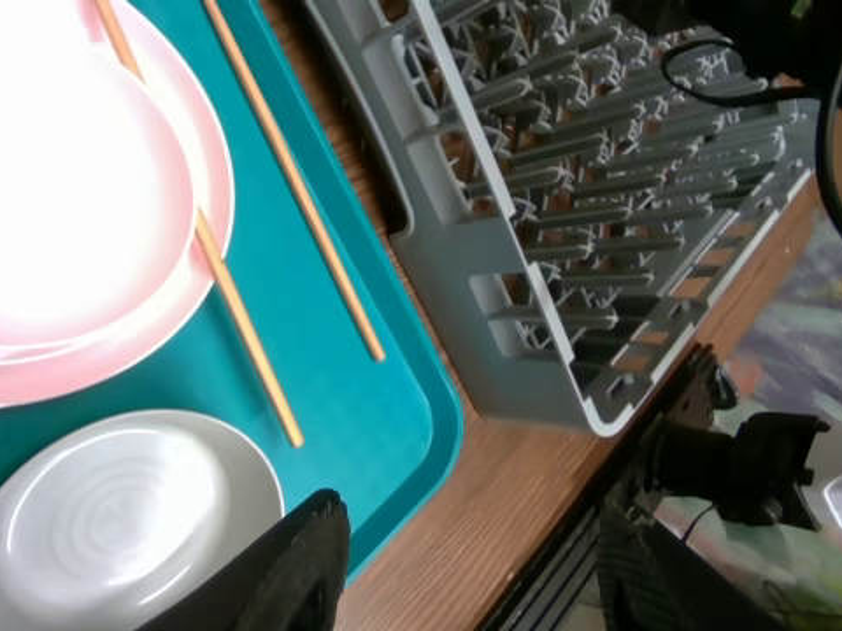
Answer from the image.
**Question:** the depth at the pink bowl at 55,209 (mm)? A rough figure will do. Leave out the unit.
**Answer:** 245

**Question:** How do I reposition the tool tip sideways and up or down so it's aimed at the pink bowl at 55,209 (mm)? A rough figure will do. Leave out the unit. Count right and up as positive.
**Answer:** [-182, 6]

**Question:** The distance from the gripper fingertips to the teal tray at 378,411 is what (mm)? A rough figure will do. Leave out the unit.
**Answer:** 276

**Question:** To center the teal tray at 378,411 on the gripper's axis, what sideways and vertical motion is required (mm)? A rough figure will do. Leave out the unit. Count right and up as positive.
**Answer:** [-62, -142]

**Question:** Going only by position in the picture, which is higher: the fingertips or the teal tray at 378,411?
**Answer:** the teal tray at 378,411

